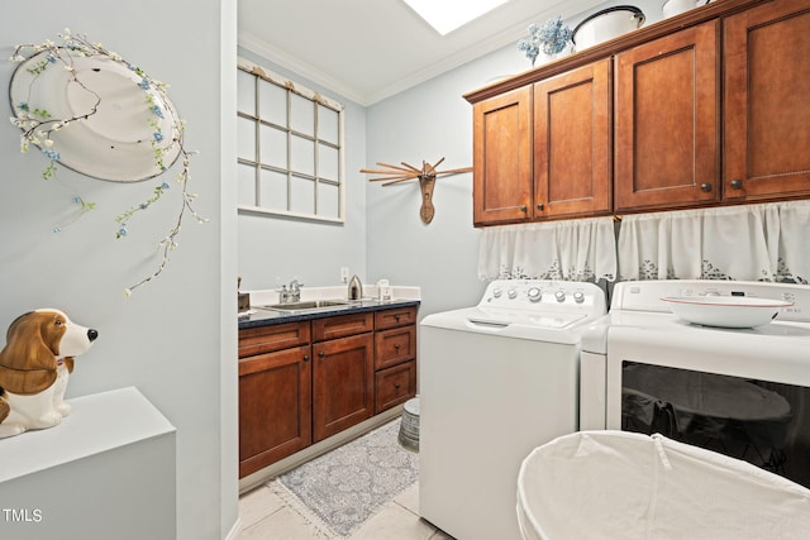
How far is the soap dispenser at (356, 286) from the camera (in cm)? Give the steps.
Edge pixels: (355, 274), (355, 300)
Real span ≈ 22.8 cm
Apparent span = 300 − 274 = 26 px
Focal length ≈ 340 px
Depth = focal length × real span / apparent span = 340 × 22.8 / 26 = 298.2 cm
